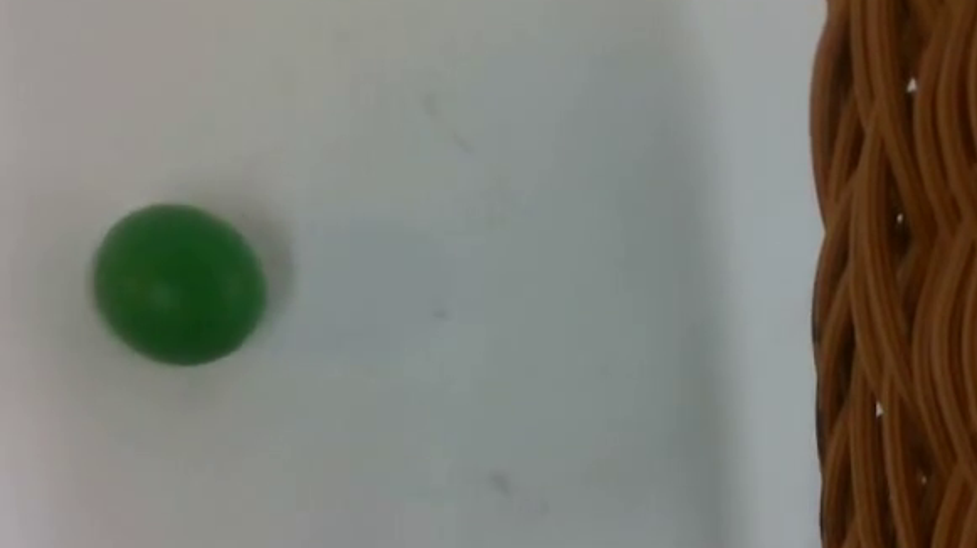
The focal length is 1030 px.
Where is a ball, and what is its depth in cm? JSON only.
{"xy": [177, 284], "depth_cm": 26.7}
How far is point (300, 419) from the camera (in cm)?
31.4
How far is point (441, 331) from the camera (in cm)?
33.6
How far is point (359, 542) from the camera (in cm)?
31.7
